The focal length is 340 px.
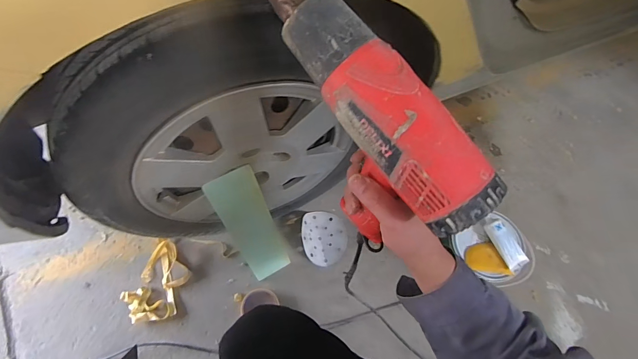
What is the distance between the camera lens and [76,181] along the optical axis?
1.626ft

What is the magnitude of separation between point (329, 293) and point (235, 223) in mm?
307

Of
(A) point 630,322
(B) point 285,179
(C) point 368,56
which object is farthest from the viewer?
(A) point 630,322

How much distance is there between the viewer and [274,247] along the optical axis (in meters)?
0.811

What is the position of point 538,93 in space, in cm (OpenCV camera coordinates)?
(68.8, -26.9, 106.9)

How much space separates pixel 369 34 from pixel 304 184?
556mm

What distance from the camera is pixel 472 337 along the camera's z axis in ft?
1.227

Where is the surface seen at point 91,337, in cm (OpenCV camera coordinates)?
(-53.8, 37.3, 80.5)

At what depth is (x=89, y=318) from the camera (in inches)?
32.40

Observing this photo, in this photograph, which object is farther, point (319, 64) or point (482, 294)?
point (482, 294)

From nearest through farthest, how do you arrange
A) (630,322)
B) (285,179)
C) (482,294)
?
(482,294) < (285,179) < (630,322)

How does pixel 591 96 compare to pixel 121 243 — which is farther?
pixel 591 96

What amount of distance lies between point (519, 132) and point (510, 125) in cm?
3.7

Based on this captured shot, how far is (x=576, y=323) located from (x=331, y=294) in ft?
1.992

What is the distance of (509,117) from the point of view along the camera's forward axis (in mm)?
1073

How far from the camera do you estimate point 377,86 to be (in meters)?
0.255

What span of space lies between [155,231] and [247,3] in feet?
1.602

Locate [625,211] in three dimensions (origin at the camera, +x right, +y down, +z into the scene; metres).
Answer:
(0.823, 0.086, 0.915)

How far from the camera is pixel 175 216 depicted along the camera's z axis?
68.6 cm

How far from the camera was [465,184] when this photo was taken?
0.252 metres

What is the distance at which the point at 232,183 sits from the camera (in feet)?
2.086

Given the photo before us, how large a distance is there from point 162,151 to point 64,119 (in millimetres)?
136

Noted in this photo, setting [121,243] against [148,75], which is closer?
[148,75]
